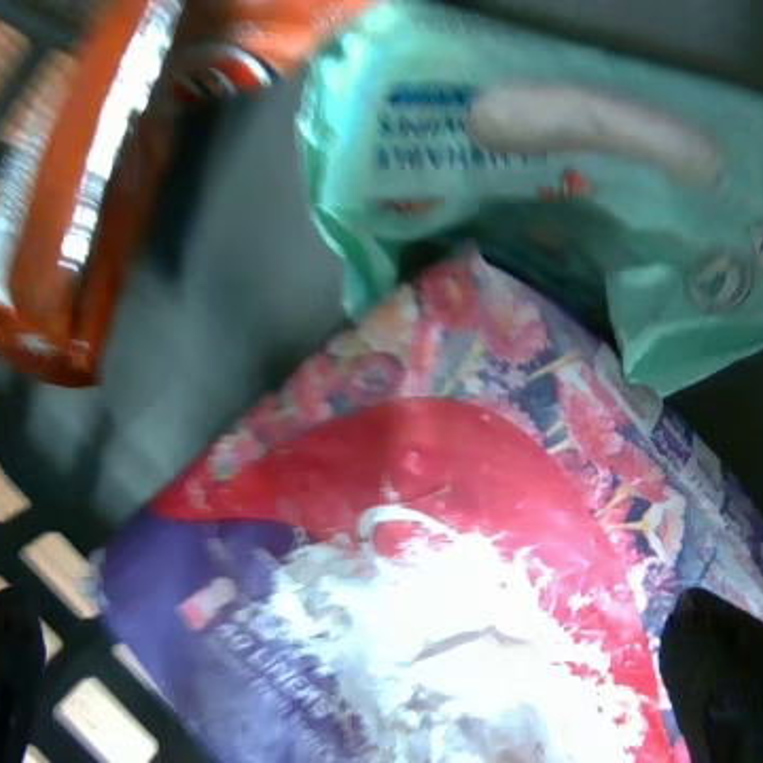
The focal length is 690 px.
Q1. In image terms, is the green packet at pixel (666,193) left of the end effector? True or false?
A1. false

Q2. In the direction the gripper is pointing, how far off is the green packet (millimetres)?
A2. 62 mm

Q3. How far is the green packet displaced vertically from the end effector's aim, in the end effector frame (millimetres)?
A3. 47 mm up

